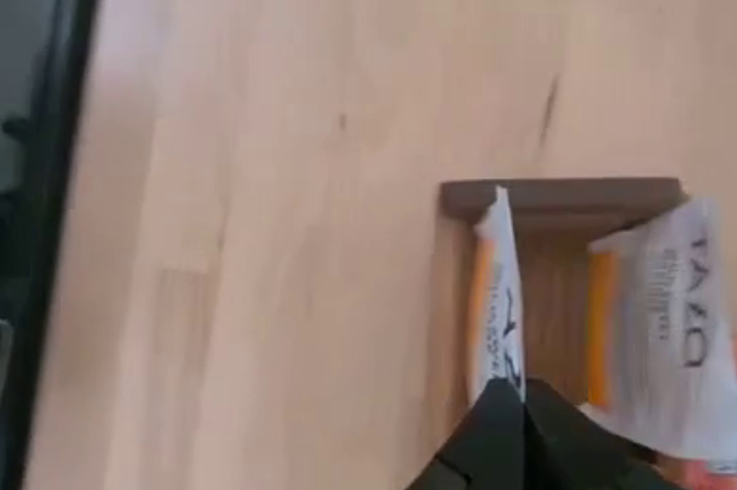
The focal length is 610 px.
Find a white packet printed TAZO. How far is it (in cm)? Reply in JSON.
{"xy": [664, 389], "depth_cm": 16.0}
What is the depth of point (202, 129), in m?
0.281
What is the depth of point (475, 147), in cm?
24.7
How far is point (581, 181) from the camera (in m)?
0.170
